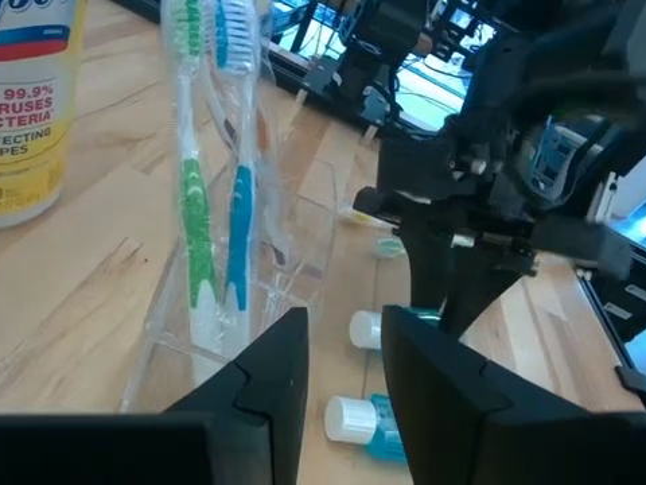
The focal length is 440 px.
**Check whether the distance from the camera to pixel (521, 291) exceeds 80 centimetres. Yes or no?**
no

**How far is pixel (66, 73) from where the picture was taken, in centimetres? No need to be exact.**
22 centimetres

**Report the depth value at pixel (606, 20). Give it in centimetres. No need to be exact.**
22 centimetres

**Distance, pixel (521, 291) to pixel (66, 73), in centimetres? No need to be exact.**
44 centimetres

